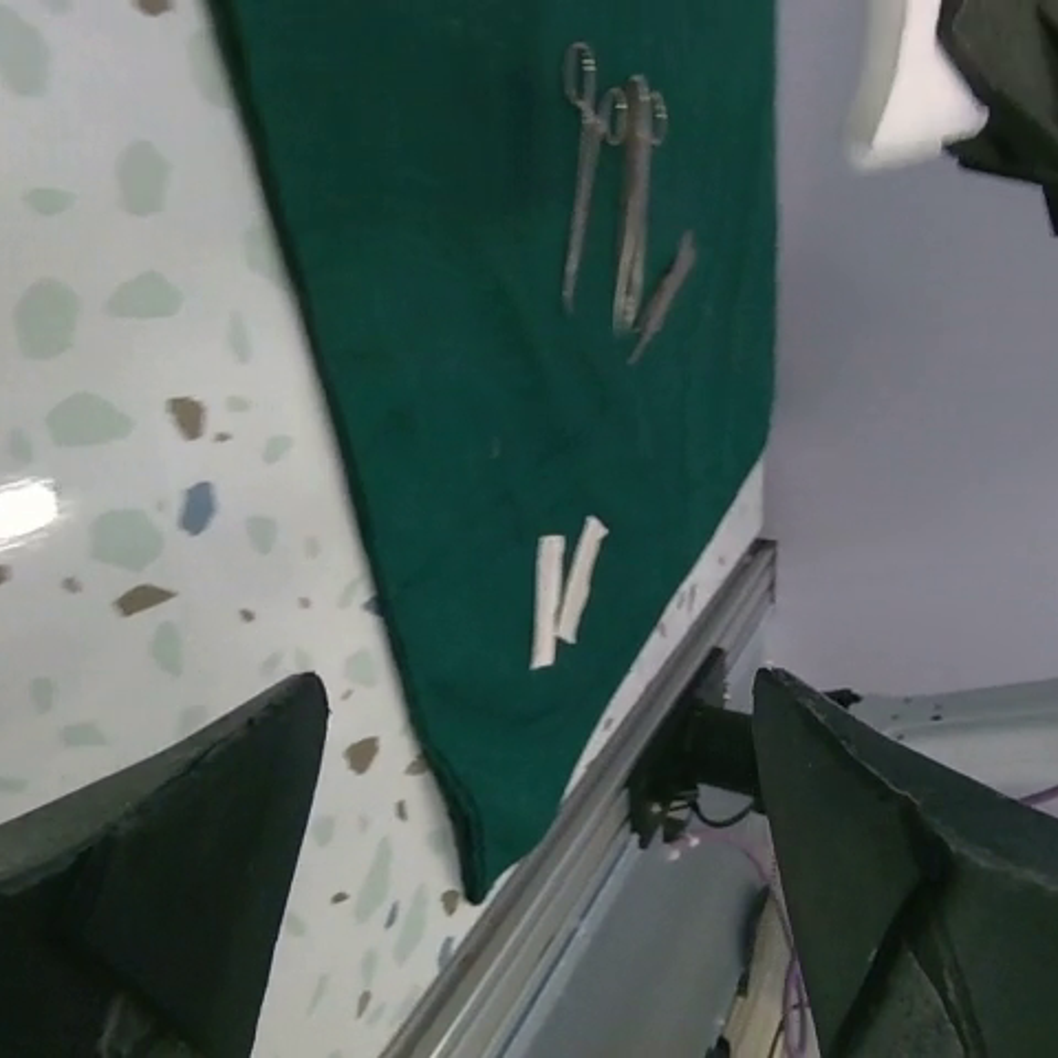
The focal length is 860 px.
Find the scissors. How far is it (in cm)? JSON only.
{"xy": [644, 133], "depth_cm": 47.4}
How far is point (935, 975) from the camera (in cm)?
7.6
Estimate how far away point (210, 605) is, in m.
0.255
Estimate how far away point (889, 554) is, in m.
0.873
